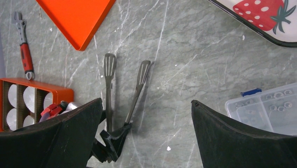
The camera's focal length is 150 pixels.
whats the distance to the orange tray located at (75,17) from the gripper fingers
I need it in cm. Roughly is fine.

41 centimetres

